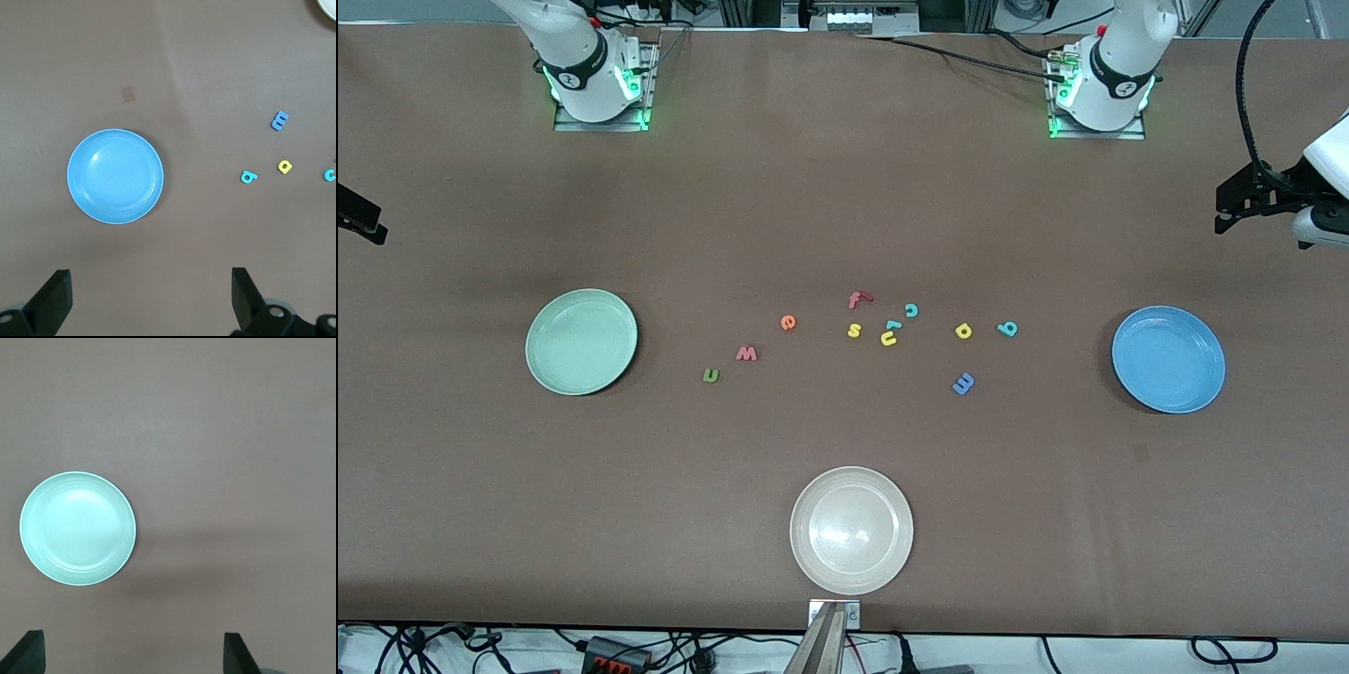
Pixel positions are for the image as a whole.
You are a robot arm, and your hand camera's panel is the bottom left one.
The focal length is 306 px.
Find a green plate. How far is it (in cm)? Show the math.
Pixel: (78, 529)
Opposite edges: (19, 528), (136, 528)
Apparent size = 136 - 19 = 117 px
True size ≈ 20.1 cm
Depth = focal length × true size / apparent size = 306 × 20.1 / 117 = 52.6 cm
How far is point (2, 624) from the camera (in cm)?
57.1
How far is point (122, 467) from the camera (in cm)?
53.2
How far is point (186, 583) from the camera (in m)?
0.565
